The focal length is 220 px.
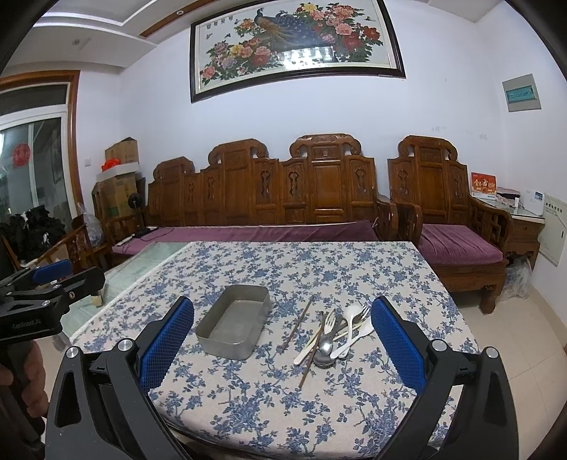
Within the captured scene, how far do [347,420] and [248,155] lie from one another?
1708 mm

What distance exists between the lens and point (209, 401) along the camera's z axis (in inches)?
11.67

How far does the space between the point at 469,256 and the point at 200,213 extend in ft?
6.467

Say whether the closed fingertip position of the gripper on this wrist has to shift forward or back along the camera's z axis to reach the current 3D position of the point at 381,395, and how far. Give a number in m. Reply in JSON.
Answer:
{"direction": "forward", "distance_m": 0.146}

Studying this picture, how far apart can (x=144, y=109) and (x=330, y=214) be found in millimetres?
2219

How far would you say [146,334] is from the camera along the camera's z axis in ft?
0.249

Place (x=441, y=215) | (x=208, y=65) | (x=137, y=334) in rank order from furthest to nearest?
(x=208, y=65) > (x=441, y=215) > (x=137, y=334)

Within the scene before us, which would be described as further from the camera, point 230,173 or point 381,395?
point 230,173

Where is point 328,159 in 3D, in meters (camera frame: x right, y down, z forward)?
(0.335, -0.574, 1.486)

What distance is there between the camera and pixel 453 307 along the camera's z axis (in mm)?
433

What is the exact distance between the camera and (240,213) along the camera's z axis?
1.703 metres

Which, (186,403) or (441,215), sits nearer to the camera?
(186,403)

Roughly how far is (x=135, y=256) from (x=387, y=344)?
3.983ft

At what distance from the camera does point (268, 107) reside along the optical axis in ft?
4.872

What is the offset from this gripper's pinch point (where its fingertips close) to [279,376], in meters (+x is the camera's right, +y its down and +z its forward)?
(-0.007, 0.223, 0.224)

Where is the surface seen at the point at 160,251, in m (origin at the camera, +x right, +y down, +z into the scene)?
(-0.629, 0.067, 1.005)

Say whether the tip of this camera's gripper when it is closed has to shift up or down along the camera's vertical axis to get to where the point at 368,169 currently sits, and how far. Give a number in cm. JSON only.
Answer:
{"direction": "up", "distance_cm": 53.3}

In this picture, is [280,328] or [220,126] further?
[220,126]

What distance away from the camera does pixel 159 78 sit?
5.073ft

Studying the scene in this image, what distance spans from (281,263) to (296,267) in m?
0.064

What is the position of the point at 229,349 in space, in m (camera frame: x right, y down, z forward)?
(-0.105, 0.220, 0.384)

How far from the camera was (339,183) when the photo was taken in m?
1.487

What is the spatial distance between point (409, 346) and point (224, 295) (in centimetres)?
53.6

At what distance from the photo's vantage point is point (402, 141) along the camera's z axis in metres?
1.305

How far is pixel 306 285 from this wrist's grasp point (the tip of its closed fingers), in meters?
0.528

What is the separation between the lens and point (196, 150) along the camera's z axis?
1744 mm

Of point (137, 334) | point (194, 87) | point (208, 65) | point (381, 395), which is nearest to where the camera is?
point (381, 395)
